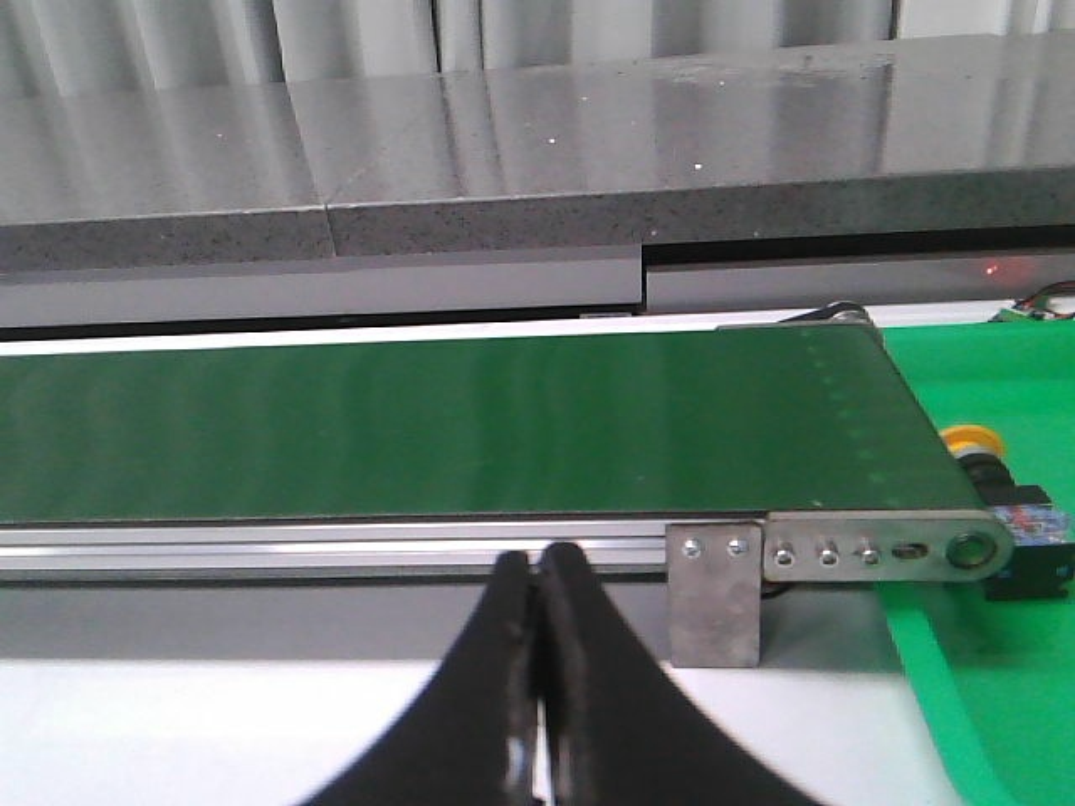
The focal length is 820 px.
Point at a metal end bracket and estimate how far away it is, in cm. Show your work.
Position in the image: (723, 590)
Edge pixels: (669, 594), (760, 594)
Span in pixels = 760 − 669 = 91 px
True span ≈ 3.1 cm
Distance from the camera = focal length × true span / span in pixels = 820 × 3.1 / 91 = 27.9 cm
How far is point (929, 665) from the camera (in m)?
0.258
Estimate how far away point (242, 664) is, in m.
0.322
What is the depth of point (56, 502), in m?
0.317
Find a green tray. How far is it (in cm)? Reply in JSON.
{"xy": [991, 704], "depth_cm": 26.8}
